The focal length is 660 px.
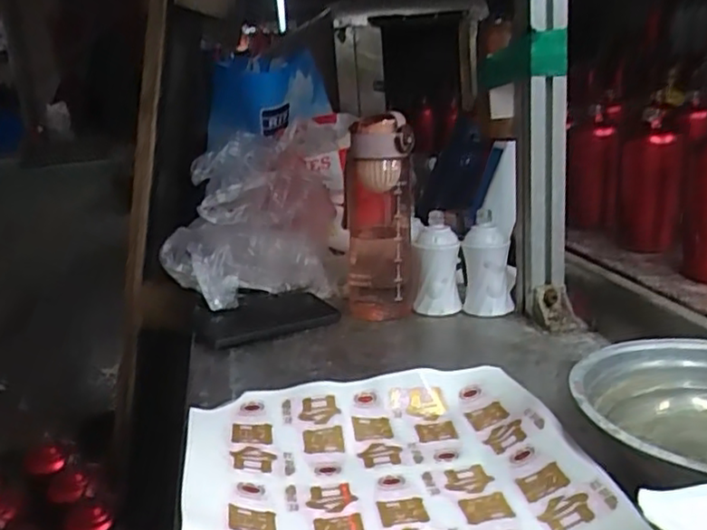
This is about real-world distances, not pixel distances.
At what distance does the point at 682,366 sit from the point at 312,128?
30.70 inches

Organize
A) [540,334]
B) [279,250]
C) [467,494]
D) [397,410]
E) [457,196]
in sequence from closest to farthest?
[467,494]
[397,410]
[540,334]
[279,250]
[457,196]

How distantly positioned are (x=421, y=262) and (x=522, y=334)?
15.4 centimetres

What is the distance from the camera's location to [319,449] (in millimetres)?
502

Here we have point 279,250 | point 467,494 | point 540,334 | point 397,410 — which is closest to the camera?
point 467,494

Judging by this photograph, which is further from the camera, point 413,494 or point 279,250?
point 279,250

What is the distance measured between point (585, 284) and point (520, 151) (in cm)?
19.0

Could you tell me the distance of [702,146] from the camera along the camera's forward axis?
30.73 inches

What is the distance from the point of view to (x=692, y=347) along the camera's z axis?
0.547 meters

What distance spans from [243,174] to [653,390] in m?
0.675

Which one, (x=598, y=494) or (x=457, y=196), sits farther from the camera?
(x=457, y=196)

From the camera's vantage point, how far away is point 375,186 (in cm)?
78.6

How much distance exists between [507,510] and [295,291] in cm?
49.3

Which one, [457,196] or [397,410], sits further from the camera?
[457,196]

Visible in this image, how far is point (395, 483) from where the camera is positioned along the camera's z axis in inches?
18.10

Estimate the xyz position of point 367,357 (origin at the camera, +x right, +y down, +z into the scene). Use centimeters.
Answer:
(1.4, 9.6, 68.4)

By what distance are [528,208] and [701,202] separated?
20.8 centimetres

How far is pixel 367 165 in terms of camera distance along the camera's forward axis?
761mm

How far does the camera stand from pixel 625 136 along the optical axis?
0.967m

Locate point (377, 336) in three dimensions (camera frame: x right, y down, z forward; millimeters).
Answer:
(27, 79, 729)

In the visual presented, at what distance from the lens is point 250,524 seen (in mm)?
409

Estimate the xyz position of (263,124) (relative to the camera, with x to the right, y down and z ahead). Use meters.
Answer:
(-0.160, -0.250, 1.176)

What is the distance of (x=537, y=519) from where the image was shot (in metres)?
0.414
